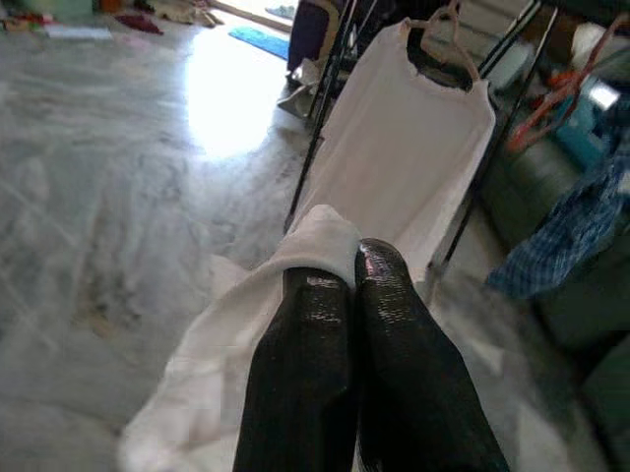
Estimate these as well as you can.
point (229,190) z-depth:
52.2 inches
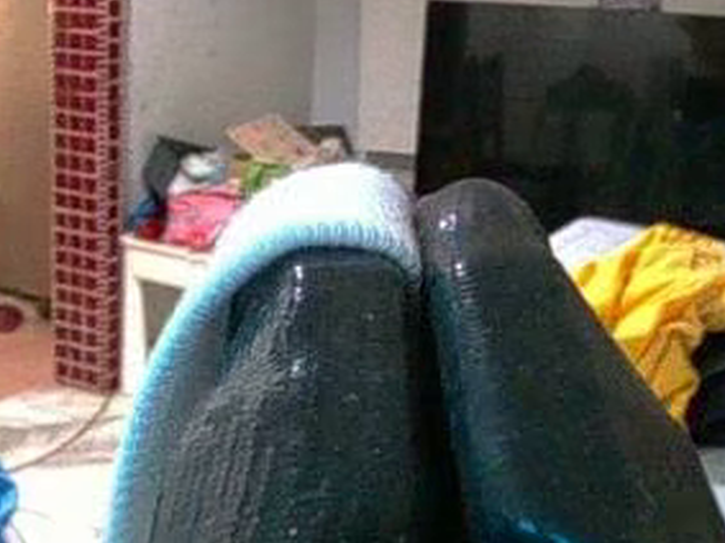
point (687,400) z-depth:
31.1 inches
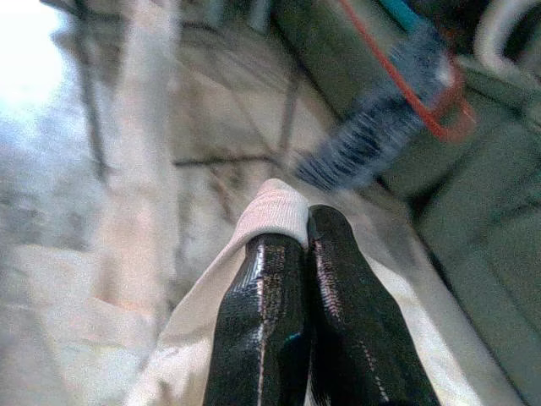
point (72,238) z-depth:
32.5 inches
